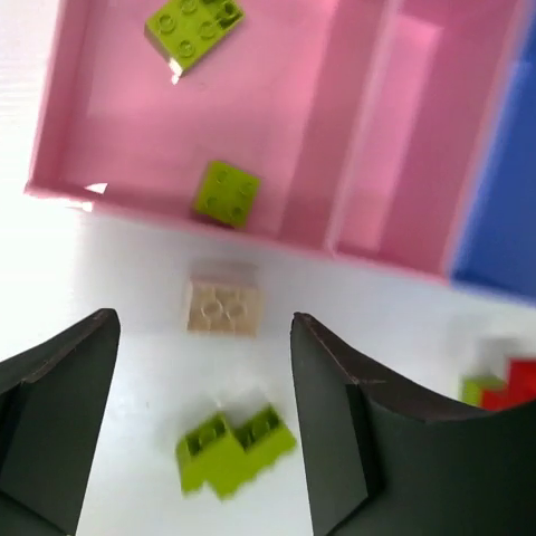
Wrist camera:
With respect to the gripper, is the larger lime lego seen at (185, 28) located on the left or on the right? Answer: left
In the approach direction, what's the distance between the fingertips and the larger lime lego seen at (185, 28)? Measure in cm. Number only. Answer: 17.4
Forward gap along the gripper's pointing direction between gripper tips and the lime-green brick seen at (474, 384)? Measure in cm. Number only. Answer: 6.8
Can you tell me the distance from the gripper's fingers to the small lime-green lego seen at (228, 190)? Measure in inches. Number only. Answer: 5.2
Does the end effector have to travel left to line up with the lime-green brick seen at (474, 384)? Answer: no
